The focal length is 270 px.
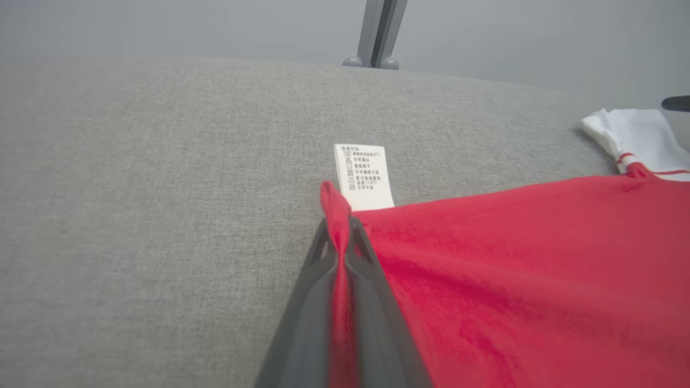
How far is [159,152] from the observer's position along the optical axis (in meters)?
0.147

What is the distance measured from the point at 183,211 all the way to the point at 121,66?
16.5cm

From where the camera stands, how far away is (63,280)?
10.0cm

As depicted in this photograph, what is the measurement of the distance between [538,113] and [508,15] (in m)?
0.356

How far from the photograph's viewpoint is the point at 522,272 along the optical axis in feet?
0.387

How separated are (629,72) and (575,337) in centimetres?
79.9

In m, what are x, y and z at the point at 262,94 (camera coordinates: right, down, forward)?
(-0.060, -0.068, 0.197)

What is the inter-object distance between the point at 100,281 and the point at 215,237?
45mm

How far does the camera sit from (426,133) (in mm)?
189

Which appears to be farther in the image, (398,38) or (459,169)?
(398,38)

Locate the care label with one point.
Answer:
(364, 178)

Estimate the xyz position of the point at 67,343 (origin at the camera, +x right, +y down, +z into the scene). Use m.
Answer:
(-0.098, 0.056, 0.088)

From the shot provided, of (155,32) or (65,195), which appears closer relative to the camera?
(65,195)

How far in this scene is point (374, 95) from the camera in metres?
0.218

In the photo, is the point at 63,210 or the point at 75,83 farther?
the point at 75,83

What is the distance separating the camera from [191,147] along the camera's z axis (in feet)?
0.498

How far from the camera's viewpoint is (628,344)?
0.337ft

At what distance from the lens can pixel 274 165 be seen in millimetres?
150
